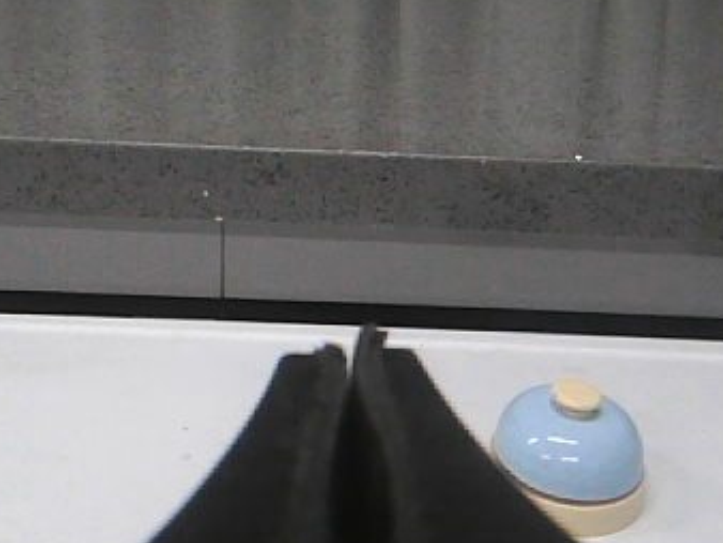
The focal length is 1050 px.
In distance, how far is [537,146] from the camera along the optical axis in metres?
0.53

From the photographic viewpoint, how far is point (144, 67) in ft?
2.07

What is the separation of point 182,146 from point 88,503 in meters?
0.17

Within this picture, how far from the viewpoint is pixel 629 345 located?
0.55 metres

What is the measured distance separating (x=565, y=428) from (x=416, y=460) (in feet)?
1.09

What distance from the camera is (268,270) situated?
547 millimetres

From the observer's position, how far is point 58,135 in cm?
50.9

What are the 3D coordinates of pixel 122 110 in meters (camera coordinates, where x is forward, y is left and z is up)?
(0.549, 0.126, 0.085)

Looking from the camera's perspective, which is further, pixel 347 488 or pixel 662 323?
pixel 662 323

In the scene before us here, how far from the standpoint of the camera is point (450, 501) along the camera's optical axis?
0.09 metres

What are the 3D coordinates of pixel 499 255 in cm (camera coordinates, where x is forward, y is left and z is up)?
(54.2, -7.1, 0.8)

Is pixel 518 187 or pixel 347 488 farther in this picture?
pixel 518 187

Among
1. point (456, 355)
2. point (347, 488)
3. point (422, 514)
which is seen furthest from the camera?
point (456, 355)

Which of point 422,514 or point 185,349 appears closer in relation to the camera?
point 422,514

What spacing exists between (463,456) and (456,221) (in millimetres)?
428

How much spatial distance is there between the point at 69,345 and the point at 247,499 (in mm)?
451

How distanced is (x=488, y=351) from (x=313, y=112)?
15.7cm

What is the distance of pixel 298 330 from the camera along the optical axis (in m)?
0.54

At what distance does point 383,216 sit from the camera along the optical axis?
51.8 centimetres

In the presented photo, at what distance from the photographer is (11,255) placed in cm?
53.9

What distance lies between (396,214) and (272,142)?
0.07m

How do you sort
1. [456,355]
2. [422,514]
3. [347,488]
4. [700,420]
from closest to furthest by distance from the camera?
[422,514], [347,488], [700,420], [456,355]

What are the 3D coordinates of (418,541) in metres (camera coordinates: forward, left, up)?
(0.080, -0.004, -0.020)
